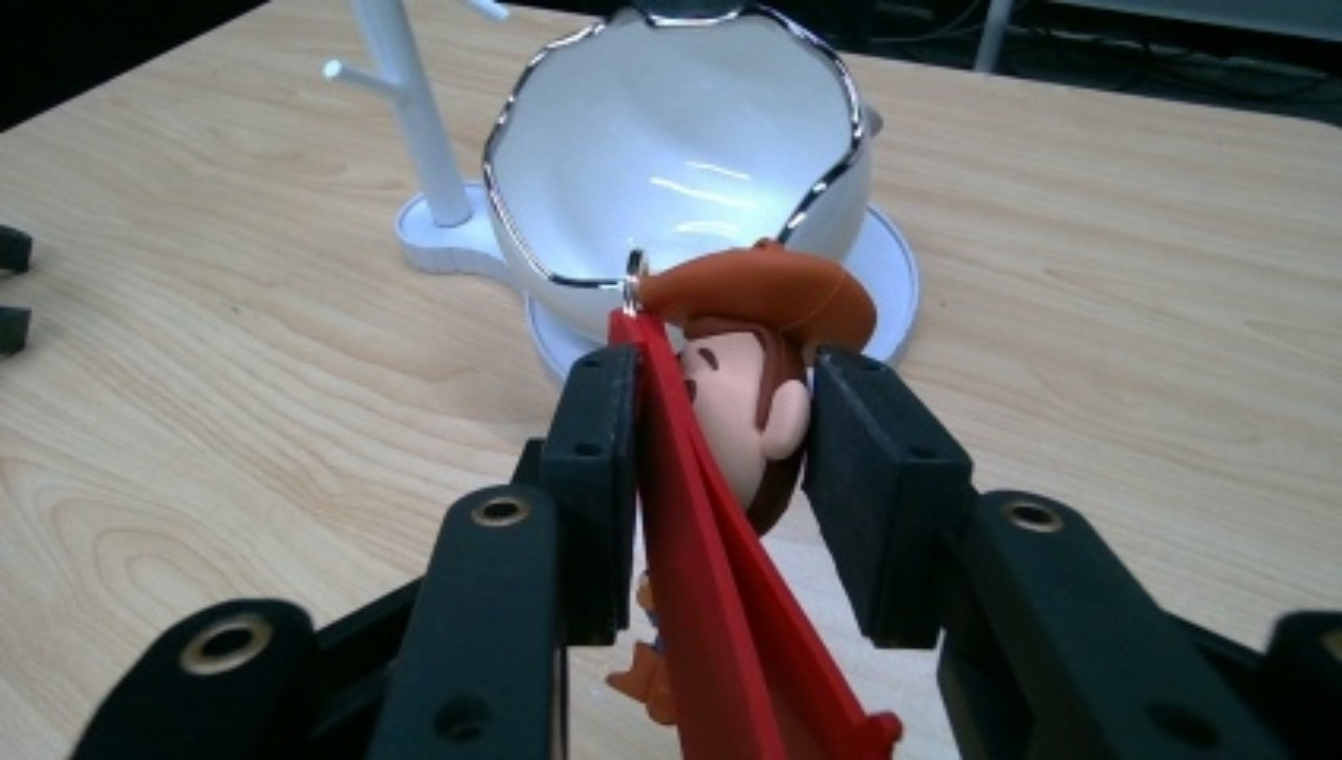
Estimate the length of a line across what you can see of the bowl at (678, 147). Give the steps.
Actual size: about 12.7 cm
Edge pixels: (493, 217), (854, 91)
Size in the image = sqrt((854 - 493)^2 + (217 - 91)^2) = 382 px
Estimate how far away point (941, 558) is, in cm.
7.7
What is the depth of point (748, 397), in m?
0.101
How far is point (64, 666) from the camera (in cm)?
22.7
